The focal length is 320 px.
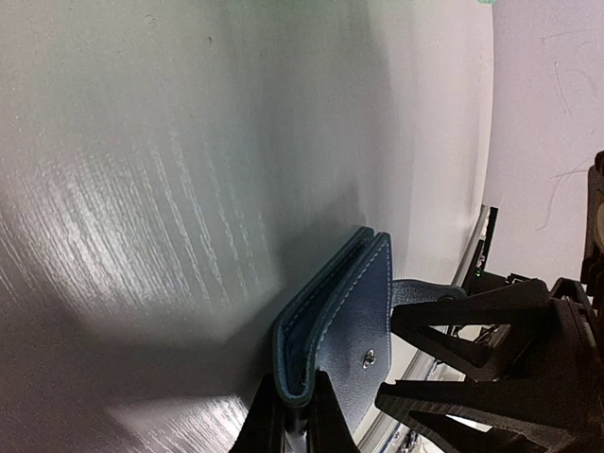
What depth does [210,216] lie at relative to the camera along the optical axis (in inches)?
2.58

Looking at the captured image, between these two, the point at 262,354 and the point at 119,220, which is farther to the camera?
the point at 262,354

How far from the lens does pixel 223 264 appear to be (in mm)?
72

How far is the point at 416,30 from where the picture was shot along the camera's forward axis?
0.129m

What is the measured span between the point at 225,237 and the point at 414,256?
161mm

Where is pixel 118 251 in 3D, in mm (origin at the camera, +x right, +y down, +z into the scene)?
(-32, 4, 50)

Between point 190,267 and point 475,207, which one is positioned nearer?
point 190,267

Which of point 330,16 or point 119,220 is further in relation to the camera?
point 330,16

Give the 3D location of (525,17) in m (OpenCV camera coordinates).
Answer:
(0.362, -0.332, 0.356)

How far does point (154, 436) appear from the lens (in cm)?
6.4

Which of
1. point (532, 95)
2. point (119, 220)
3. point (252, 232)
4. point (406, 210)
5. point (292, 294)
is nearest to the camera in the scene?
point (119, 220)

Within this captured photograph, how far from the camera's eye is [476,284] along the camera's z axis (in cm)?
47.1

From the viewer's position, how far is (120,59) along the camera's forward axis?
0.041 meters

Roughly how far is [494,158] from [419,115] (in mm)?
483

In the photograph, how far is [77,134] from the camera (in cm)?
4.0

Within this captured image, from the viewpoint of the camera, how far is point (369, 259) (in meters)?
0.110

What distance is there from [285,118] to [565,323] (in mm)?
141

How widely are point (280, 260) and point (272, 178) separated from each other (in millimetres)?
24

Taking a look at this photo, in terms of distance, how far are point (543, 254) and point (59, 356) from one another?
2.457ft

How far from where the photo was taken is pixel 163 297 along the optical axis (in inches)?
2.37

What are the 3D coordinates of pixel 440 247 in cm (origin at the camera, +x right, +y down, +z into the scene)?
(12.6, 1.9, 27.4)

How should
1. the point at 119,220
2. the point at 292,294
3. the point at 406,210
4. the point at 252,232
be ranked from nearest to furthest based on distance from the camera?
1. the point at 119,220
2. the point at 252,232
3. the point at 292,294
4. the point at 406,210

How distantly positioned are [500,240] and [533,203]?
0.115m
